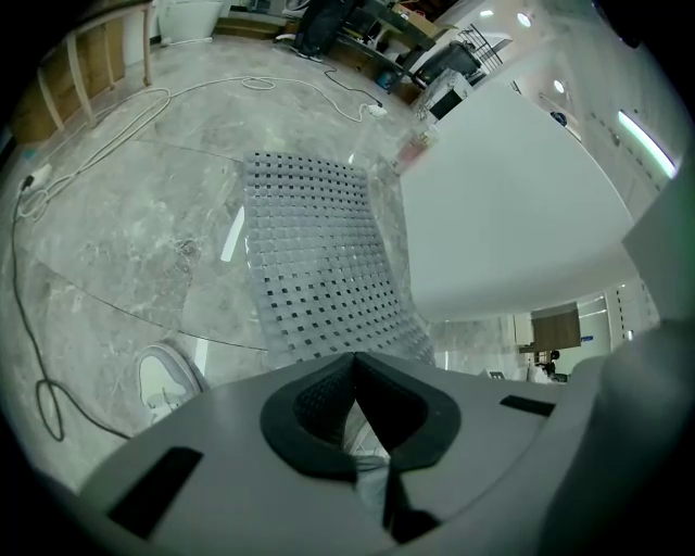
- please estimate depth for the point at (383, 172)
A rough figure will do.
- 63 centimetres
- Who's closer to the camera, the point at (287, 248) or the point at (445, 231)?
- the point at (287, 248)
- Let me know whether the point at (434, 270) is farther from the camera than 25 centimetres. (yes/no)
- yes
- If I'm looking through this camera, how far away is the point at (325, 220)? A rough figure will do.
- 40 centimetres
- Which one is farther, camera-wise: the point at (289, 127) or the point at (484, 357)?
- the point at (484, 357)
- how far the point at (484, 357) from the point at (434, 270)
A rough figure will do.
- 75 centimetres
